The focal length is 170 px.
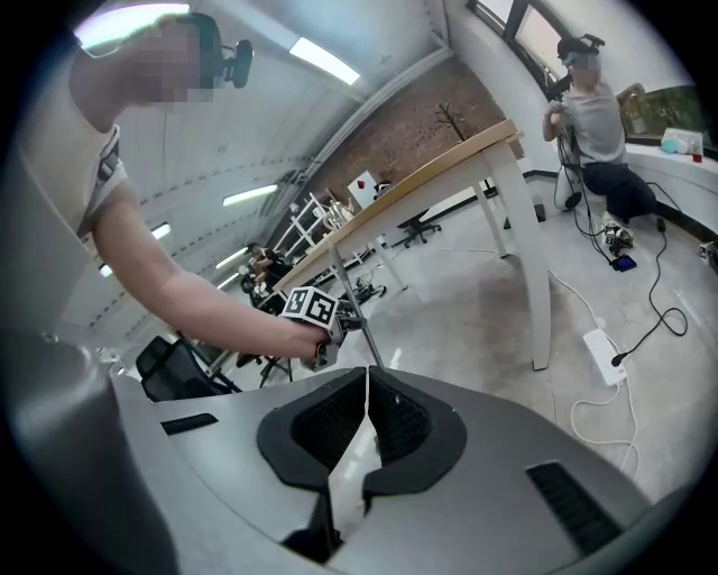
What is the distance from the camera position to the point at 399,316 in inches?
49.37

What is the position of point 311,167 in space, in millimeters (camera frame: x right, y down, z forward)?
(-1185, -2510, 2977)

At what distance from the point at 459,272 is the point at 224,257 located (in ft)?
19.407

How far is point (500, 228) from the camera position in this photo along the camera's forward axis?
1.305 meters

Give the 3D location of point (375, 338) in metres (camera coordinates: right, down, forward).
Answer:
(0.048, 0.359, 1.205)

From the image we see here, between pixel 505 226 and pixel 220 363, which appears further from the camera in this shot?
pixel 220 363

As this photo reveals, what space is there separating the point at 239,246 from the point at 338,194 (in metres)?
3.465

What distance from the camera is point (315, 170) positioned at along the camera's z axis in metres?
3.160

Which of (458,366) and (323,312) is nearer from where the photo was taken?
(323,312)

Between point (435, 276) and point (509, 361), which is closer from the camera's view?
point (509, 361)

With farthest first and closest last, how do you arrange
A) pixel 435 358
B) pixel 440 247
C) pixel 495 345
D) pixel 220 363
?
pixel 220 363, pixel 440 247, pixel 435 358, pixel 495 345

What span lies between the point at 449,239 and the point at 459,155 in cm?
184.2

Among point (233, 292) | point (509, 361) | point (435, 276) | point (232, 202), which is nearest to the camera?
point (509, 361)

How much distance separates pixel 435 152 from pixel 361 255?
8.278 ft

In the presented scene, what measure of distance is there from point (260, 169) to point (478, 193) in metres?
3.251

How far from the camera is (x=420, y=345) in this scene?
2.972 feet

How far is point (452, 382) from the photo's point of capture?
62.0 centimetres

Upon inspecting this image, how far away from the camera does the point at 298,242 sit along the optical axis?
4040mm

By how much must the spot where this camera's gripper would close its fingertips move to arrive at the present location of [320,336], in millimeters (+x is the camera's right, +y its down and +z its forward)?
(-82, 34, 194)

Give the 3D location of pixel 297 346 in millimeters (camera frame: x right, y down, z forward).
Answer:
(-121, 98, 269)

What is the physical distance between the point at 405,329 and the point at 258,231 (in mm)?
5306

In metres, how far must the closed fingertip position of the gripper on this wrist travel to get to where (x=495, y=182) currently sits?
0.367

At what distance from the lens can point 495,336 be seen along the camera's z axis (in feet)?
2.132

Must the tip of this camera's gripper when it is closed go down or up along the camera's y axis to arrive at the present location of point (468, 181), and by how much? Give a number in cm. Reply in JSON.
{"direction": "up", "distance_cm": 25.1}

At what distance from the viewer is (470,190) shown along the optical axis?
2415 millimetres

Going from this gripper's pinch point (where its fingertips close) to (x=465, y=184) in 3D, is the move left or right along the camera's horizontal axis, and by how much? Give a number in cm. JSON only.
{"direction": "right", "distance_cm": 18.5}

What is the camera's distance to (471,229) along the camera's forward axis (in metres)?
1.677
